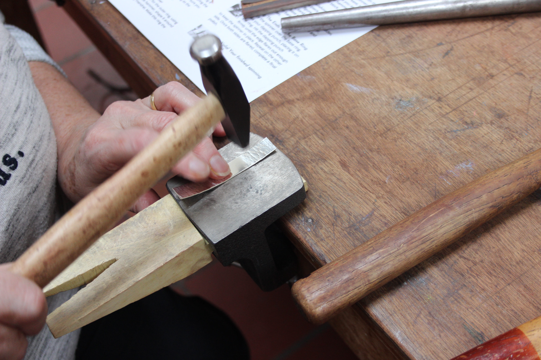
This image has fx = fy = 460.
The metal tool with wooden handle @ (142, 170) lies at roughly 0.322m from the camera.
